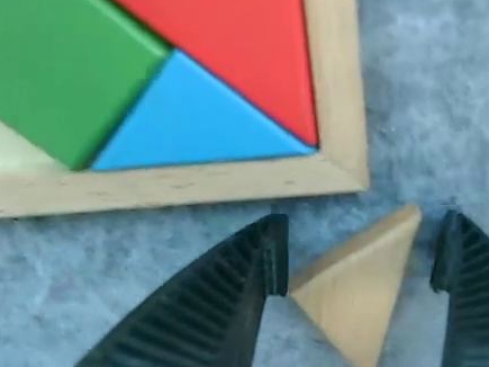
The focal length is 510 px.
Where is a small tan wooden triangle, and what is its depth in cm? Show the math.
Location: (347, 291)
Edge pixels: (307, 268), (396, 295)
Size in the image = √((396 − 307)² + (295 − 268)²) = 93 px
True size ≈ 2.1 cm
Distance = focal length × true size / size in the image = 510 × 2.1 / 93 = 11.5 cm
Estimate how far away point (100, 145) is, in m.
0.104
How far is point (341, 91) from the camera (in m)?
0.099
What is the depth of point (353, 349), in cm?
11.9
